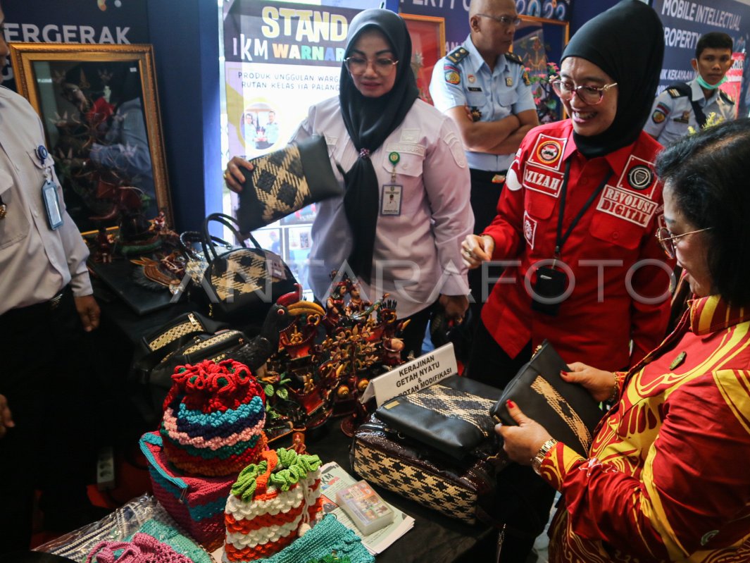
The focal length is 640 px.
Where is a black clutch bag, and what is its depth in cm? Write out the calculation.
Location: (445, 416)
Endpoints: (375, 413), (491, 419)
Apparent size = √((491 - 375)² + (419 - 413)²) = 116 px
Physical size ≈ 21.1 cm
Depth = focal length × physical size / apparent size = 640 × 21.1 / 116 = 116.4 cm
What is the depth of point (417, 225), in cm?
190.7
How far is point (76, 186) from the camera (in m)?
2.088
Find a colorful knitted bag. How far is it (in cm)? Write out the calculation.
Location: (214, 418)
Endpoints: (205, 474), (222, 360)
Apparent size = √((222 - 205)² + (474 - 360)²) = 115 px
Physical size ≈ 18.2 cm
Depth = focal length × physical size / apparent size = 640 × 18.2 / 115 = 101.3 cm
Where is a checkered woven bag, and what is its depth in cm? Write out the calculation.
Location: (424, 473)
Endpoints: (353, 442), (491, 502)
Apparent size = √((491 - 353)² + (502 - 442)²) = 150 px
Physical size ≈ 26.2 cm
Depth = focal length × physical size / apparent size = 640 × 26.2 / 150 = 111.8 cm
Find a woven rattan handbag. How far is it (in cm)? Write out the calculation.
Location: (242, 277)
Endpoints: (205, 218), (265, 313)
Apparent size = √((265 - 205)² + (313 - 218)²) = 112 px
Physical size ≈ 30.6 cm
Depth = focal length × physical size / apparent size = 640 × 30.6 / 112 = 174.9 cm
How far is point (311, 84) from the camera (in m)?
2.577
